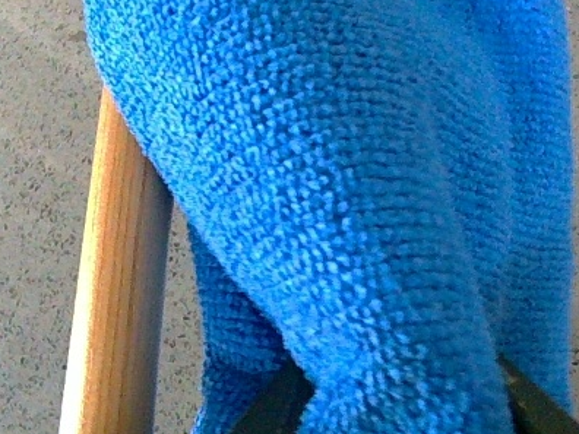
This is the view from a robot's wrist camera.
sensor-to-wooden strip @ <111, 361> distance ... 94 millimeters
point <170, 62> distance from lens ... 86 millimeters
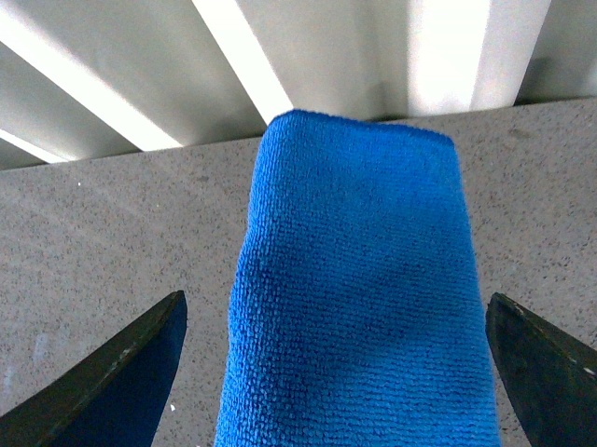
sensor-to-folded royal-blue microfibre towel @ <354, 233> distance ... 155 millimeters
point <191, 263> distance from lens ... 345 millimeters
